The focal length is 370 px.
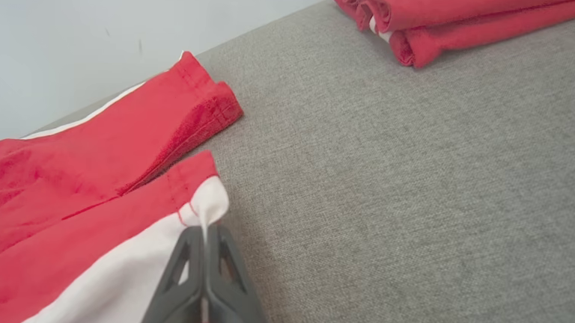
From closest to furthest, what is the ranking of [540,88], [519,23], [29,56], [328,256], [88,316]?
[88,316] → [328,256] → [540,88] → [519,23] → [29,56]

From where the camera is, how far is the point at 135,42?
555 millimetres

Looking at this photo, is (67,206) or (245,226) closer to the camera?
(245,226)

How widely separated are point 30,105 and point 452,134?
627mm

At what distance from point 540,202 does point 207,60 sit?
0.29m

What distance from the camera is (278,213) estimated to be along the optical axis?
17.6 centimetres

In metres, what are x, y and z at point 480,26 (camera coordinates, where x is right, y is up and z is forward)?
(0.101, 0.071, 0.233)

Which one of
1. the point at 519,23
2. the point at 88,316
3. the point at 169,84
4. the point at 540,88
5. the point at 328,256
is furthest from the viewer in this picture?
the point at 169,84

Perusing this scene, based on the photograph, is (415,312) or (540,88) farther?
(540,88)

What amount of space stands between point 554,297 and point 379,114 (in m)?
0.12

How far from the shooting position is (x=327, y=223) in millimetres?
165

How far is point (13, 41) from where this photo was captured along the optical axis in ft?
1.70

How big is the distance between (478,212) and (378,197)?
0.121 feet

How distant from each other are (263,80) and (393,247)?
0.17 m

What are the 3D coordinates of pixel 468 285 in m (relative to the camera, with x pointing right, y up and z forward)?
(0.061, -0.042, 0.132)

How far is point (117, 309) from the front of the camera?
0.13 metres

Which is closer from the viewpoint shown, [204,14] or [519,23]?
[519,23]

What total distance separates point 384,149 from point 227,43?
0.25 m

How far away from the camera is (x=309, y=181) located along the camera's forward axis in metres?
0.19

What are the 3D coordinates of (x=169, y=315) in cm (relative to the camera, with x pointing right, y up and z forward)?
(-2.4, -3.1, 7.0)

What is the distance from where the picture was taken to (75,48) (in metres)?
0.54

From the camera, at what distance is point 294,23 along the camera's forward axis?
0.37 metres

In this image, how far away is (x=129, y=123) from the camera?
0.899ft
